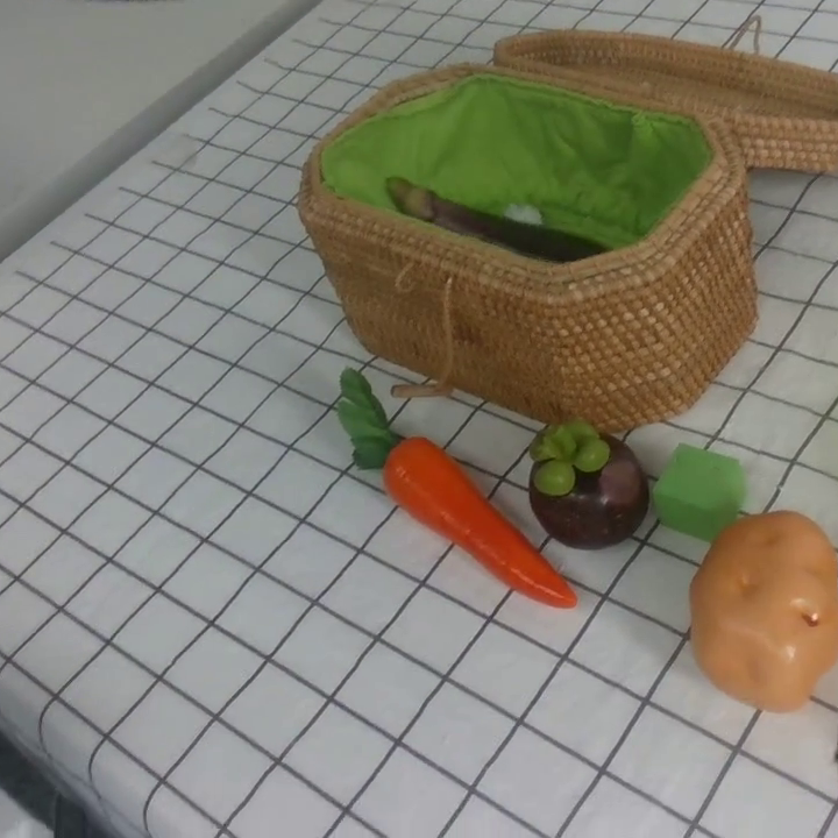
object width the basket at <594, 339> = 27.5cm
